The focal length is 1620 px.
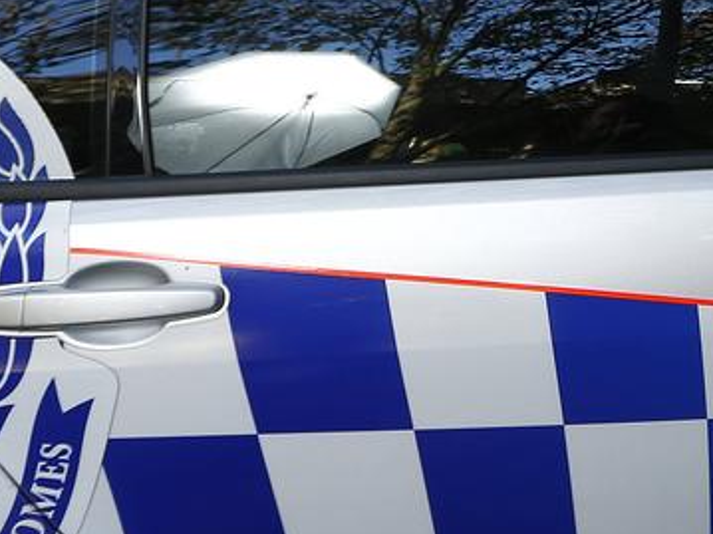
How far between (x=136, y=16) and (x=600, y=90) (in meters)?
0.48

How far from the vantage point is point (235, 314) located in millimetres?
1539

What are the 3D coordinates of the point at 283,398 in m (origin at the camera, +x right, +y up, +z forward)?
(-0.07, -0.12, 1.54)

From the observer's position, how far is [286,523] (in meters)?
1.56

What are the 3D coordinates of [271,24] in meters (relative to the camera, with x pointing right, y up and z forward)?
(-0.09, 0.25, 1.65)

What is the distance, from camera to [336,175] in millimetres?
1610

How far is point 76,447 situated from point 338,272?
30 centimetres

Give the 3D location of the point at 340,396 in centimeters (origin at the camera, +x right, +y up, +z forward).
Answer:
(-2, -12, 154)

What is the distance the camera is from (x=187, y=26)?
5.38 ft

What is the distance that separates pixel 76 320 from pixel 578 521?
528 mm

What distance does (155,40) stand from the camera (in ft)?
5.36

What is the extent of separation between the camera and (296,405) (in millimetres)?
1538

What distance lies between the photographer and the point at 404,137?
164 cm

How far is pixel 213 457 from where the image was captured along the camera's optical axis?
1534mm

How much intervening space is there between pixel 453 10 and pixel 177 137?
0.32m

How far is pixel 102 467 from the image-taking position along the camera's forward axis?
153cm

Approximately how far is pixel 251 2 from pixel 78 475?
0.51 metres

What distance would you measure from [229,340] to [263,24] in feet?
1.11
